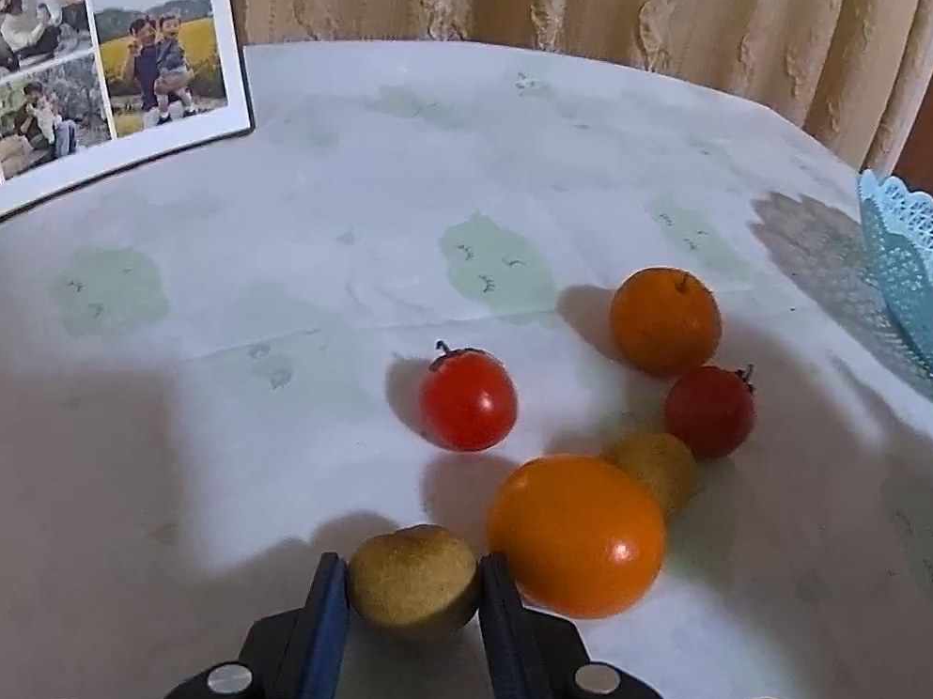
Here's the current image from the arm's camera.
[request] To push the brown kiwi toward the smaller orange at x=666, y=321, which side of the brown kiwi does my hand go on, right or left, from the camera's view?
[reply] left
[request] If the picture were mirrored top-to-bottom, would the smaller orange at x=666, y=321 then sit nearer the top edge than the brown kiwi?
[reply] no
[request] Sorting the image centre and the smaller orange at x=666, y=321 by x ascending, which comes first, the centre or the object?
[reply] the centre
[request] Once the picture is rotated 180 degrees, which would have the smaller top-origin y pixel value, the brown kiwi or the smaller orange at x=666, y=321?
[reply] the brown kiwi
